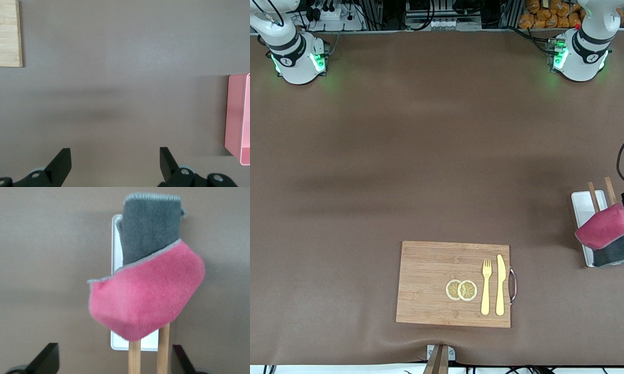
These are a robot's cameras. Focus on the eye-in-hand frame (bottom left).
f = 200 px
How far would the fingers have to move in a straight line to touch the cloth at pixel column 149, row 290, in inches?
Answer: About 3.3in
